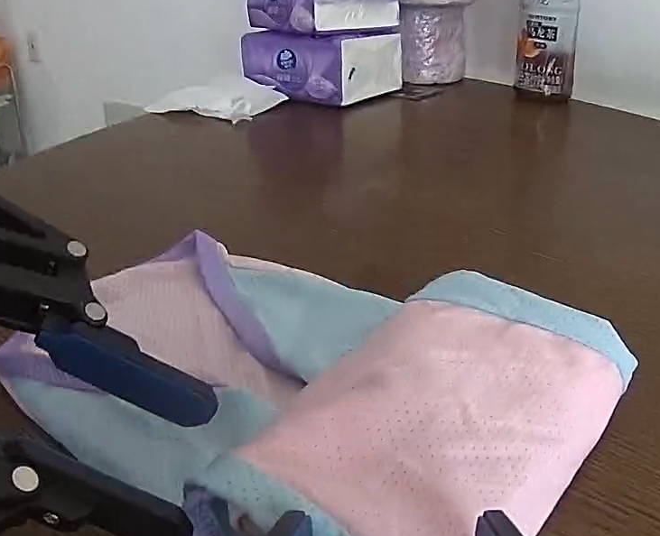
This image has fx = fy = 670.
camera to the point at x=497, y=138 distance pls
About 21.9 inches
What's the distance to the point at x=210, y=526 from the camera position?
About 7.1 inches
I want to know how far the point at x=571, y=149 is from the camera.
About 21.0 inches
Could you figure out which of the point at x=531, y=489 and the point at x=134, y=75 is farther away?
The point at x=134, y=75
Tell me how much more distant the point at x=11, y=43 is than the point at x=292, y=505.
About 61.2 inches
